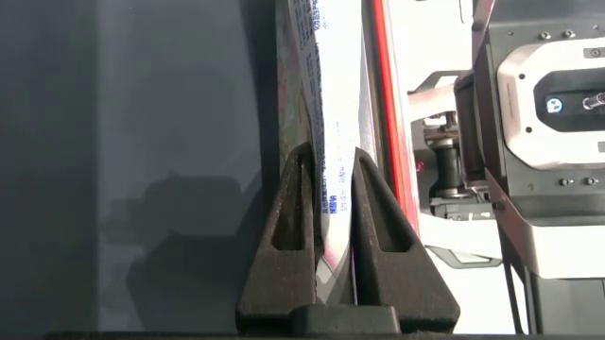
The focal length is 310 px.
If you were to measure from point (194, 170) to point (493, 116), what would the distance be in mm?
324

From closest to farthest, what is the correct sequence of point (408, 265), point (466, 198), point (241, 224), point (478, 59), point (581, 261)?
point (408, 265) → point (241, 224) → point (581, 261) → point (478, 59) → point (466, 198)

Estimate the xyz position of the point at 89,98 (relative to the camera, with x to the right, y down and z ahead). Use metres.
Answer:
(-0.117, -0.041, 0.167)

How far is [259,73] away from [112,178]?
0.313ft

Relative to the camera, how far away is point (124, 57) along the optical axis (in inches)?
6.68

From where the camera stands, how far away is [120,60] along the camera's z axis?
16.9 cm

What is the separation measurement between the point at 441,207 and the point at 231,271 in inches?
31.88

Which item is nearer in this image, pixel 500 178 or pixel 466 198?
pixel 500 178

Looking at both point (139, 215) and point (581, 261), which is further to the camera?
point (581, 261)

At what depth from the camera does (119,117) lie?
16.5 cm

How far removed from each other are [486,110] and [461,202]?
1.811 feet

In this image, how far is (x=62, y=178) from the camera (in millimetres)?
161

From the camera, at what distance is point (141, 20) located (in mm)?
172

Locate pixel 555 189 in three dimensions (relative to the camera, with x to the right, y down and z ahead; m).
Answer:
(0.262, 0.017, 0.318)

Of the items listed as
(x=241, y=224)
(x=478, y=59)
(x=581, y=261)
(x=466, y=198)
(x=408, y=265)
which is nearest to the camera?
(x=408, y=265)

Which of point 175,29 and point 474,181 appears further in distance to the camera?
point 474,181

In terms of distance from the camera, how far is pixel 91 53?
17.0cm

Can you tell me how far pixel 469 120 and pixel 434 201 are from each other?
0.490 metres

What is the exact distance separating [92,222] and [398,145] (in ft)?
0.540

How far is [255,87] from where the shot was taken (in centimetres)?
16.5

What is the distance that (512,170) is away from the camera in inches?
12.71

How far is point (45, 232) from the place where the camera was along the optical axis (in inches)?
6.17

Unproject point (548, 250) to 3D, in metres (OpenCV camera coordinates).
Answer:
(0.235, 0.074, 0.292)
